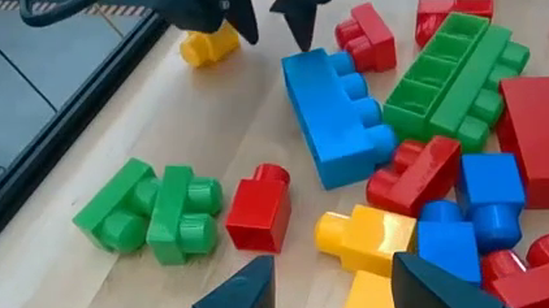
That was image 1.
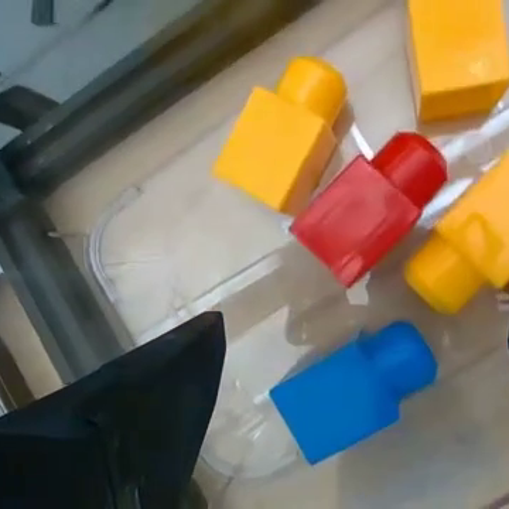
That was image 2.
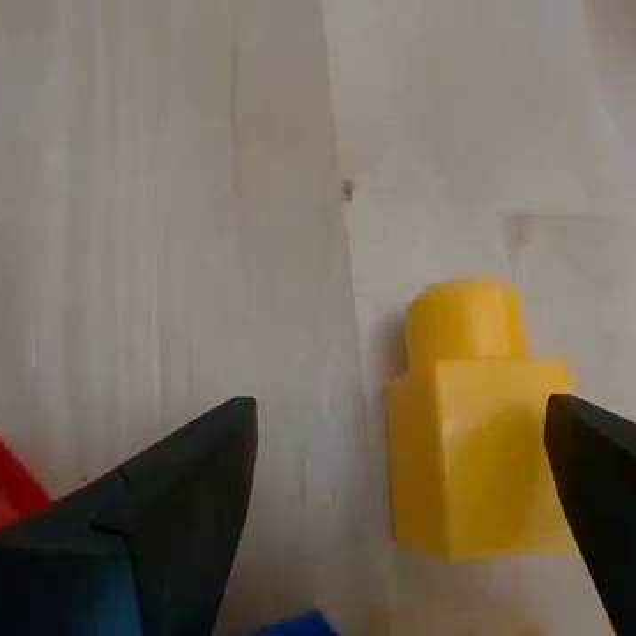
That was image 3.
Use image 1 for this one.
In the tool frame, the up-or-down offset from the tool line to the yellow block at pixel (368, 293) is 6.4 centimetres down.
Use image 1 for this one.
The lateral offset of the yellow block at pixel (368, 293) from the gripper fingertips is 3.0 centimetres to the right.
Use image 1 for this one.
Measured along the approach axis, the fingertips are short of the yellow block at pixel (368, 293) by 9.9 centimetres.
